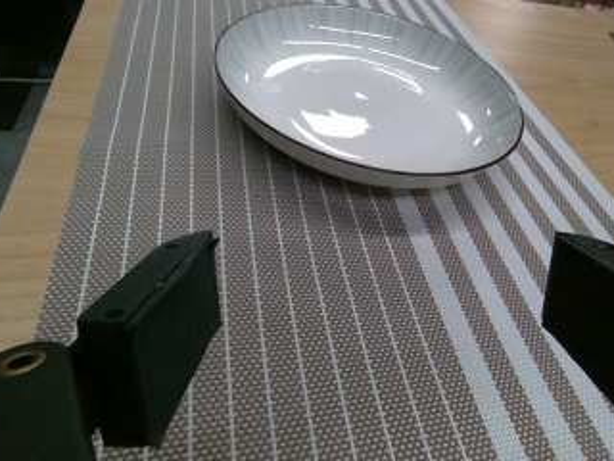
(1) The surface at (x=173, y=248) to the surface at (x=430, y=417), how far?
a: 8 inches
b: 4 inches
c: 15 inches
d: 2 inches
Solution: b
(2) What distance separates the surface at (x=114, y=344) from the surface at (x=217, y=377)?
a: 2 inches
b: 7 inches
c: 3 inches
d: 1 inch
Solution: c
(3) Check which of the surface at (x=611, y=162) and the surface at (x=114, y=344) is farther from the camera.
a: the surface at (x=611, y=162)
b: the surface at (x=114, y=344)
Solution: a
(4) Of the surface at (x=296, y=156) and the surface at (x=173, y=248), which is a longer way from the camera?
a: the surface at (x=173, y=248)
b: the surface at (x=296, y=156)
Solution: b
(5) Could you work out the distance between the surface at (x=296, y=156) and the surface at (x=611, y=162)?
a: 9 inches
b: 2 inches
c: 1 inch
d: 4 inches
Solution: a
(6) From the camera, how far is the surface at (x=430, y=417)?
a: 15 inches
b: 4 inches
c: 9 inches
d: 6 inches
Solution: d
